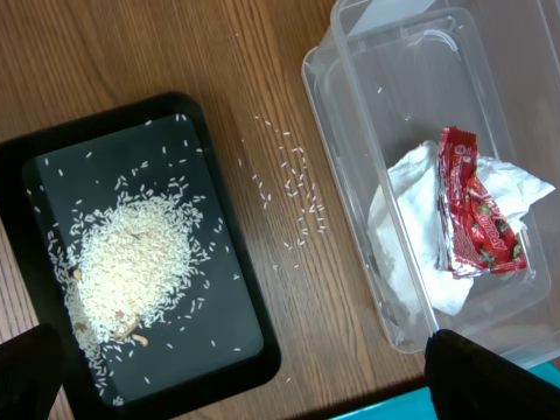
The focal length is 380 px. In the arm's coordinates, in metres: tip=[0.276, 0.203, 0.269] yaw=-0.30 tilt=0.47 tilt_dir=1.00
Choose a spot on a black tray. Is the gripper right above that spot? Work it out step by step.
Black tray: pixel (197, 372)
Going straight down, the gripper lands at: (208, 244)
Gap right in the picture ≈ -0.008 m
Gap up in the picture ≈ -0.126 m
Picture right, in the arm's axes = (cos(yaw), sin(yaw)) = (cos(-0.30), sin(-0.30)) = (0.955, -0.296)
Picture up, in the arm's axes = (-sin(yaw), cos(yaw)) = (0.296, 0.955)
Move = gap right × picture right + gap up × picture up = -0.008 × (0.955, -0.296) + (-0.126) × (0.296, 0.955) = (-0.045, -0.118) m
Goal = tip + move = (0.276, 0.203) + (-0.045, -0.118) = (0.231, 0.085) m
Length of the move = √((-0.045)² + (-0.118)²) = 0.126 m
Lined up (within 0.02 m)? 0.126 ≥ 0.02, so no
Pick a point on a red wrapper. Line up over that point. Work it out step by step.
Red wrapper: pixel (481, 249)
Going straight down, the gripper lands at: (208, 244)
Gap right in the picture ≈ 0.237 m
Gap up in the picture ≈ 0.002 m
Picture right, in the arm's axes = (cos(yaw), sin(yaw)) = (cos(-0.30), sin(-0.30)) = (0.955, -0.296)
Picture up, in the arm's axes = (-sin(yaw), cos(yaw)) = (0.296, 0.955)
Move = gap right × picture right + gap up × picture up = 0.237 × (0.955, -0.296) + 0.002 × (0.296, 0.955) = (0.227, -0.068) m
Goal = tip + move = (0.276, 0.203) + (0.227, -0.068) = (0.503, 0.135) m
Length of the move = √(0.227² + (-0.068)²) = 0.237 m
Lined up to begin with (within 0.02 m)? 0.237 ≥ 0.02, so no
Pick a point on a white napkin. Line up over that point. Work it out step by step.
White napkin: pixel (515, 187)
Going straight down, the gripper lands at: (208, 244)
Gap right in the picture ≈ 0.276 m
Gap up in the picture ≈ 0.058 m
Picture right, in the arm's axes = (cos(yaw), sin(yaw)) = (cos(-0.30), sin(-0.30)) = (0.955, -0.296)
Picture up, in the arm's axes = (-sin(yaw), cos(yaw)) = (0.296, 0.955)
Move = gap right × picture right + gap up × picture up = 0.276 × (0.955, -0.296) + 0.058 × (0.296, 0.955) = (0.281, -0.026) m
Goal = tip + move = (0.276, 0.203) + (0.281, -0.026) = (0.557, 0.177) m
Length of the move = √(0.281² + (-0.026)²) = 0.282 m
Lined up to begin with (within 0.02 m)? 0.282 ≥ 0.02, so no
